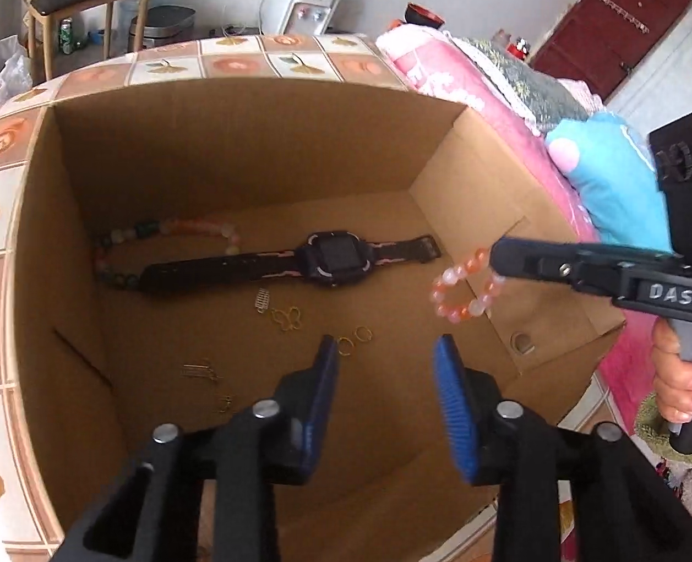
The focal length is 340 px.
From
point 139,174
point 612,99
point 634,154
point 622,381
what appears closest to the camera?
point 139,174

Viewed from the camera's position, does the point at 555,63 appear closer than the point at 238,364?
No

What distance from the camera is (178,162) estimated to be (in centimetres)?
18.6

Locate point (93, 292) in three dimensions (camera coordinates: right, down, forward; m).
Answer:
(-0.166, 0.009, 0.177)

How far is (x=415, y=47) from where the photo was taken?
0.560 meters

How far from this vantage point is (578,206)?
1.405 feet

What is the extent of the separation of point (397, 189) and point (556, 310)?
7.42 inches

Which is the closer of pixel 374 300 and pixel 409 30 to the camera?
pixel 374 300

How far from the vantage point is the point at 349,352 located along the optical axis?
0.231 metres

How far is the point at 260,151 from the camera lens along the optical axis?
0.692 feet

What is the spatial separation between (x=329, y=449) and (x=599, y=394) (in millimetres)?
304

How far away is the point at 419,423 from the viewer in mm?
219

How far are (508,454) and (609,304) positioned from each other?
0.186m

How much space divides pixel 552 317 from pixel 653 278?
0.110 metres

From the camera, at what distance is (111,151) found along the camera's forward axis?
0.496 ft

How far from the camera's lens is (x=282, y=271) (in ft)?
0.769

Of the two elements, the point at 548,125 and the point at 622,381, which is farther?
the point at 548,125

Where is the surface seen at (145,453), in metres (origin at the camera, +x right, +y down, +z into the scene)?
(-0.056, 0.047, 0.072)

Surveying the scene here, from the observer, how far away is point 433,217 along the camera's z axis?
1.034 feet

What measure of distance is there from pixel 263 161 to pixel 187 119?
0.221 feet

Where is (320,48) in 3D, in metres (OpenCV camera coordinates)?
(-0.053, -0.383, 0.467)

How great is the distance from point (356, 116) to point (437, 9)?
2262mm

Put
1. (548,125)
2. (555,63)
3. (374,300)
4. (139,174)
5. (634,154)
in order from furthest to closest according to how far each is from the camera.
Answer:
(555,63)
(548,125)
(634,154)
(374,300)
(139,174)
